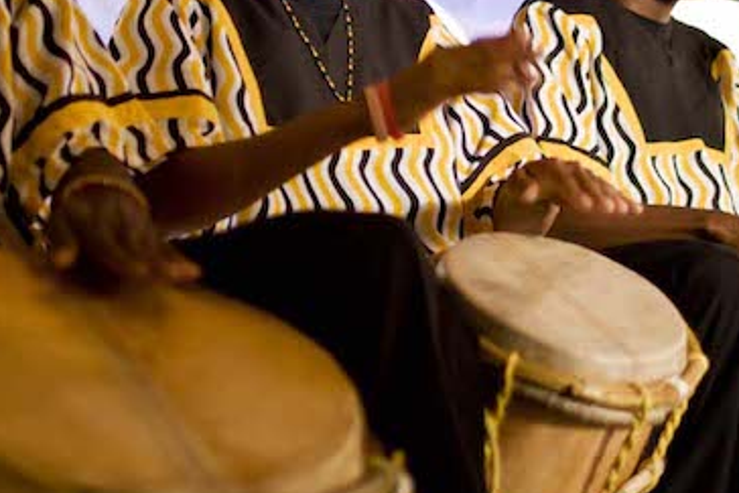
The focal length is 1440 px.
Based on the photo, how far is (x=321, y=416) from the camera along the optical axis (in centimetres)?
128

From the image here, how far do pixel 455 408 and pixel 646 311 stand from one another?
15.0 inches

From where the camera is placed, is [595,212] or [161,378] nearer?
[161,378]

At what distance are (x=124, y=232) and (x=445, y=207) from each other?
3.28 ft

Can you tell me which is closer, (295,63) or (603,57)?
(295,63)

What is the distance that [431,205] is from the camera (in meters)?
2.47

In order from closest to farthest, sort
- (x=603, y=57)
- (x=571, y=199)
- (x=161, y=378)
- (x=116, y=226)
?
1. (x=161, y=378)
2. (x=116, y=226)
3. (x=571, y=199)
4. (x=603, y=57)

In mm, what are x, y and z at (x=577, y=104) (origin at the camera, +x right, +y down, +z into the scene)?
(422, -288, 2890)

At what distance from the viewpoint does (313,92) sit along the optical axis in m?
2.46

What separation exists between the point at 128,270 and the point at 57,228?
8.7 inches

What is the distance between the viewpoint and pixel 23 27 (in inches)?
76.9

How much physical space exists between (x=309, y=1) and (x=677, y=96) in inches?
35.2

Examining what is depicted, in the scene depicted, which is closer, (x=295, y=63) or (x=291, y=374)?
(x=291, y=374)

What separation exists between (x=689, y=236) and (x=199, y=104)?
2.85ft

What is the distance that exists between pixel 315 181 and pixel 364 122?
45 cm

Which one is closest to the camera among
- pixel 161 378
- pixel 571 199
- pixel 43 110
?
pixel 161 378

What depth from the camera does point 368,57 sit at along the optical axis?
8.43ft

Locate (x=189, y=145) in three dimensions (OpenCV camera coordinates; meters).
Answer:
(-0.27, -0.16, 2.20)

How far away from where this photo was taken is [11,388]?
1180mm

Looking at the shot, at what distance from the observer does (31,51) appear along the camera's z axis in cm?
194

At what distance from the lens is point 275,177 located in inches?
77.4

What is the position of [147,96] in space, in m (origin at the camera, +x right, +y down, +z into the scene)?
(-0.35, -0.24, 2.28)

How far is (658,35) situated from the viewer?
3.11 metres
